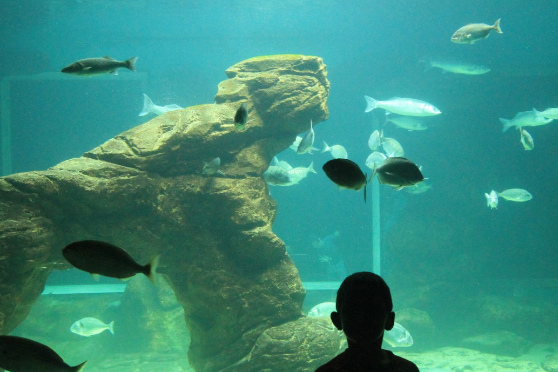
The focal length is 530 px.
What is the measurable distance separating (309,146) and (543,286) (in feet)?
44.6

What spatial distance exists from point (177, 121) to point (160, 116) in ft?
1.66

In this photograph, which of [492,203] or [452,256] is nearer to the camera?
[492,203]

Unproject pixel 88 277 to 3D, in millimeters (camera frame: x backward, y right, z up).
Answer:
(-19879, -6828, -3318)

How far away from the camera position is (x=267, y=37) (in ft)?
75.8

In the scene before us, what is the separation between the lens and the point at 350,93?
22839 mm

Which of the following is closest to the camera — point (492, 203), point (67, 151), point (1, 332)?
point (1, 332)

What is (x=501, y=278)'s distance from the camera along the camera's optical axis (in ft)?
58.1

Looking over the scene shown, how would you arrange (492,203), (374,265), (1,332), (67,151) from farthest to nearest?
(67,151) > (374,265) > (492,203) > (1,332)

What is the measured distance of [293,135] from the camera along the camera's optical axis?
8582mm

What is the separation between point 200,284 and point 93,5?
14624 millimetres

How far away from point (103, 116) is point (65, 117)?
1535mm

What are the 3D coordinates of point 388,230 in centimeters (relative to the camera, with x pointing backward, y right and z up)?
(-1806, 380, -154)

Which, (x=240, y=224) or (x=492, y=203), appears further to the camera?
(x=492, y=203)

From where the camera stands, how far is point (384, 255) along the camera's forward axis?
1849 cm

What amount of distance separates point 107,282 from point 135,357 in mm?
5059

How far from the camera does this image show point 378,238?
1973 cm

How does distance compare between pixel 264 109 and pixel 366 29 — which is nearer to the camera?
pixel 264 109

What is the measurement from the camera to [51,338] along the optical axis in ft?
49.8

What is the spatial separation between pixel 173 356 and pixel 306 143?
949 centimetres

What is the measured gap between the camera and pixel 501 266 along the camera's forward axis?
59.2 feet

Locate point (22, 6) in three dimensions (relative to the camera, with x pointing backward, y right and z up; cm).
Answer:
(-1881, -865, 611)

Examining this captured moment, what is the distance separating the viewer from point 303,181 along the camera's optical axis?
25.3 m
